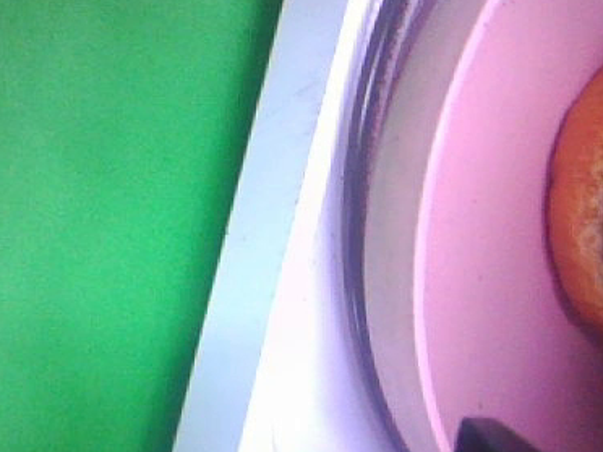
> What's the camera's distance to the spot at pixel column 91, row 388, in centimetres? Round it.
21 cm.
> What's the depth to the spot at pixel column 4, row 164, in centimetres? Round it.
19 cm.
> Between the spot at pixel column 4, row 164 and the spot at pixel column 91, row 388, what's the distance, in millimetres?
64 mm.
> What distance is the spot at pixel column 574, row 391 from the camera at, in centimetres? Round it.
28 cm.
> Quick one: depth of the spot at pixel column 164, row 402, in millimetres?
227 mm.
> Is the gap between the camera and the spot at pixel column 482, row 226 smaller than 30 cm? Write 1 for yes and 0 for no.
1
